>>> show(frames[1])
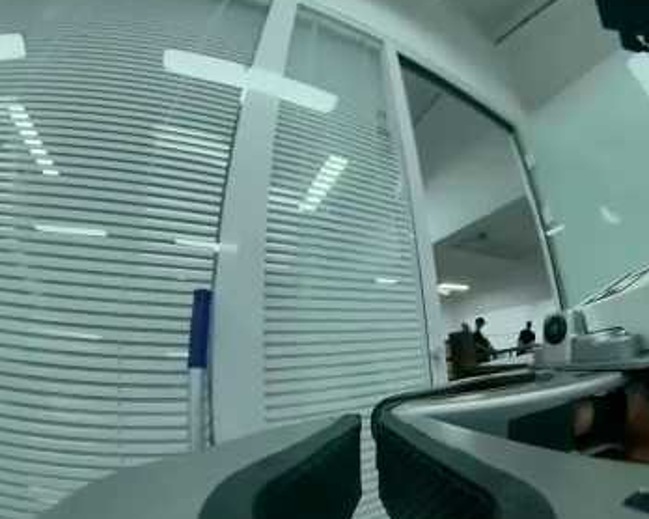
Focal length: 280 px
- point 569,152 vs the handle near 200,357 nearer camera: handle near 200,357
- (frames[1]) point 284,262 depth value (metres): 0.57
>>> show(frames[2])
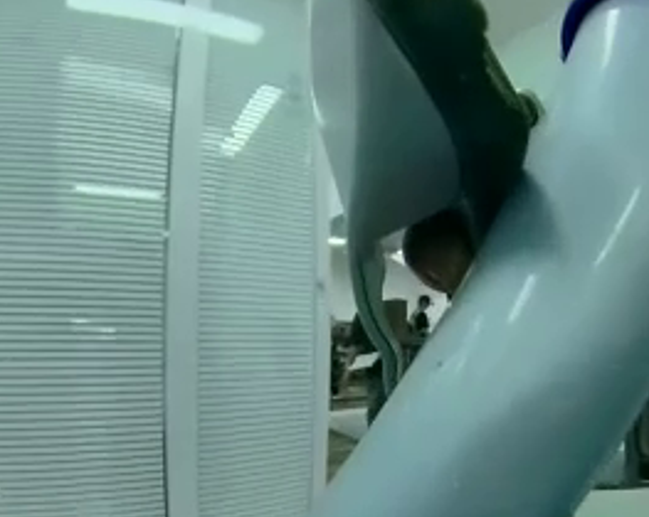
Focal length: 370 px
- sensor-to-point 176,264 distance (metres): 0.97
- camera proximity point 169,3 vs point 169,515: point 169,515
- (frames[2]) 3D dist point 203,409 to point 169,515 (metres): 0.33
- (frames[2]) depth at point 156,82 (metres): 1.05
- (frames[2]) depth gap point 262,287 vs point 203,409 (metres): 0.17
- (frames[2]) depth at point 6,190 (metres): 0.77
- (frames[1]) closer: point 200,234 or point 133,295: point 133,295
